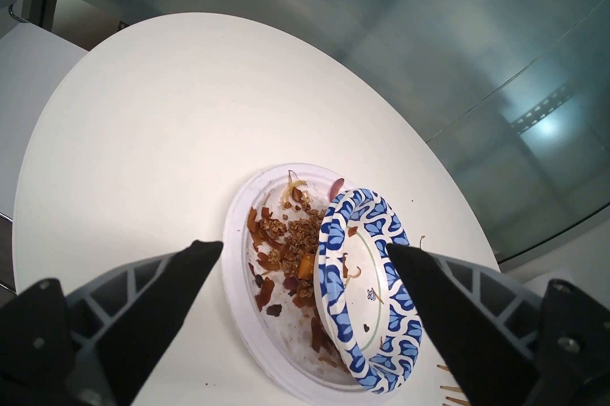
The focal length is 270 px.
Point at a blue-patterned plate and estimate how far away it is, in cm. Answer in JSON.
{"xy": [368, 316], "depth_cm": 28.1}
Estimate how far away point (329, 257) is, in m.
0.193
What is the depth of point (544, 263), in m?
1.503
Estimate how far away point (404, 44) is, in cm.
79.7
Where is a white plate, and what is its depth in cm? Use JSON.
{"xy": [278, 341], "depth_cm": 21.3}
